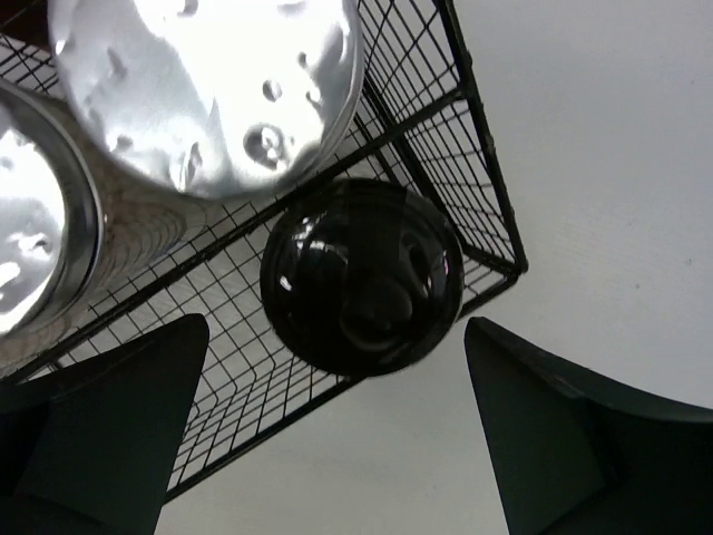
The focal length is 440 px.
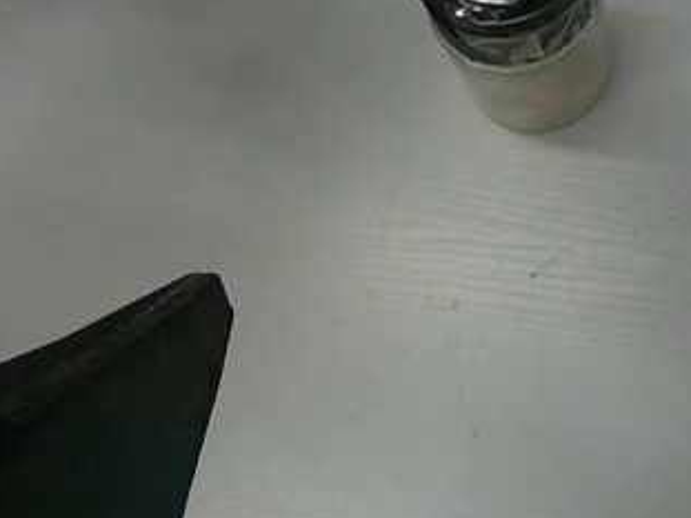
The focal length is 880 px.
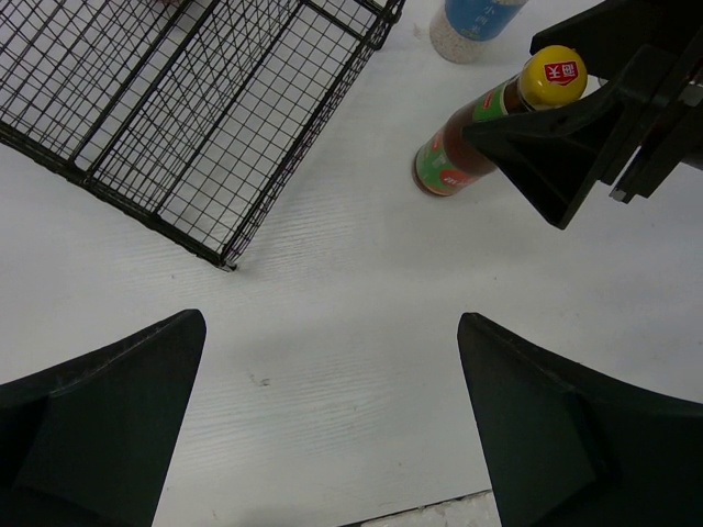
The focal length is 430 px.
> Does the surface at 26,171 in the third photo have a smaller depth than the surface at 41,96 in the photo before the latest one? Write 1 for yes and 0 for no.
1
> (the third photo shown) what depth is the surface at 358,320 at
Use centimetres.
38.5 cm
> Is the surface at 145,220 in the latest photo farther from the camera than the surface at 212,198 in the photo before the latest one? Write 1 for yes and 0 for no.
0
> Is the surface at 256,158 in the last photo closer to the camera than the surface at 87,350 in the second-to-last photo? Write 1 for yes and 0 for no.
0
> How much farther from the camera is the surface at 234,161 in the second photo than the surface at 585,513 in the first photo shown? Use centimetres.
33.8 cm
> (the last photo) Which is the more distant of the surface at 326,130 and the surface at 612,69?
the surface at 326,130
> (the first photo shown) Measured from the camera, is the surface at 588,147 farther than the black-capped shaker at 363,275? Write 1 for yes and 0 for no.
1
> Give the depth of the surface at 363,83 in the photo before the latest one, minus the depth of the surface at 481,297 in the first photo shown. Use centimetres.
21.4 cm
